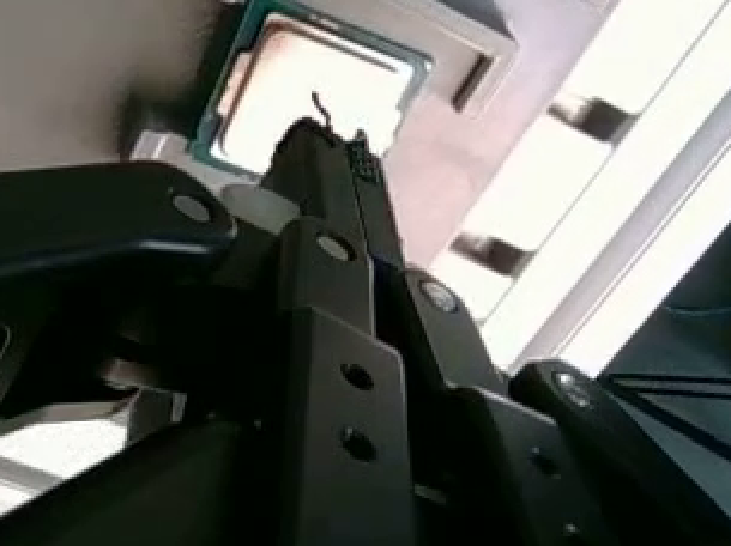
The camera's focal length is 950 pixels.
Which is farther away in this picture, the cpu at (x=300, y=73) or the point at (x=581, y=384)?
cpu at (x=300, y=73)
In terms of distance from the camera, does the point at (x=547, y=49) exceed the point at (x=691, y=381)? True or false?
false
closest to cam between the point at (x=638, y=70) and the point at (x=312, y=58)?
point at (x=312, y=58)
